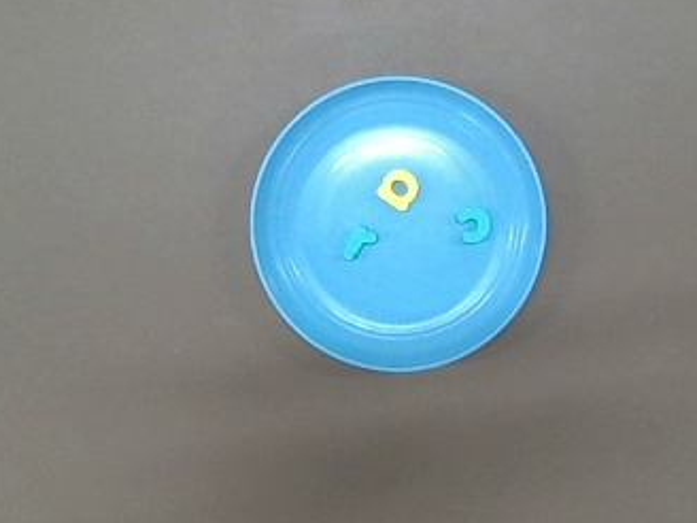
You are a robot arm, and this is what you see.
I need to know: is the blue plate near x=321, y=300 over 40cm from the camera?
Answer:
yes
Distance of the spot at x=472, y=247 from the lens? Round it.
Answer:
56cm
how far away is the spot at x=695, y=475 from the camera in this shot
Round it.
Answer:
58cm
Quick check: how far is the blue plate near x=321, y=300 from the spot at x=472, y=247? Round it.
Answer:
11cm
If I drew a straight line from the spot at x=396, y=453 to the spot at x=128, y=498, how long would it be? Round it.
Answer:
20cm
the depth at the spot at x=139, y=309? Round it.
Answer:
59cm
